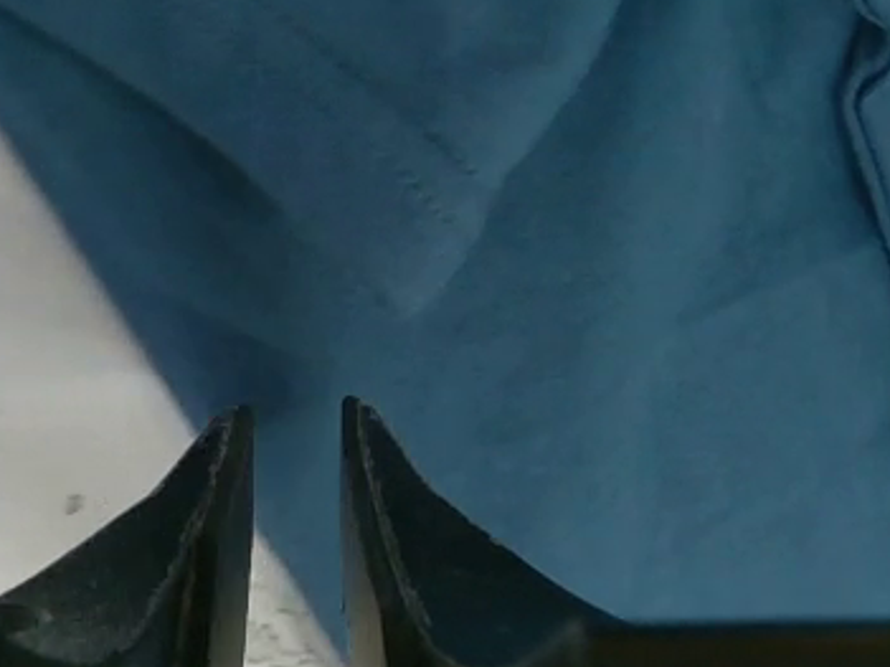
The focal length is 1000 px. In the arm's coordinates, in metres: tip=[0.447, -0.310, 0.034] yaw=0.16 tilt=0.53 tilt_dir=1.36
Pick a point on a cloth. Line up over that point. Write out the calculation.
Cloth: pixel (579, 72)
Where the gripper would land: (277, 384)
Offset right in the picture ≈ 0.040 m
Offset up in the picture ≈ 0.050 m
Picture right, in the arm's axes = (cos(yaw), sin(yaw)) = (cos(0.16), sin(0.16)) = (0.987, 0.159)
Picture up, in the arm's axes = (-sin(yaw), cos(yaw)) = (-0.159, 0.987)
Move = offset right × picture right + offset up × picture up = 0.040 × (0.987, 0.159) + 0.050 × (-0.159, 0.987) = (0.032, 0.056) m
Target = tip + move = (0.447, -0.310) + (0.032, 0.056) = (0.479, -0.254) m
Length of the move = √(0.032² + 0.056²) = 0.064 m
Lined up before the move (within 0.02 m)? 0.064 ≥ 0.02, so no
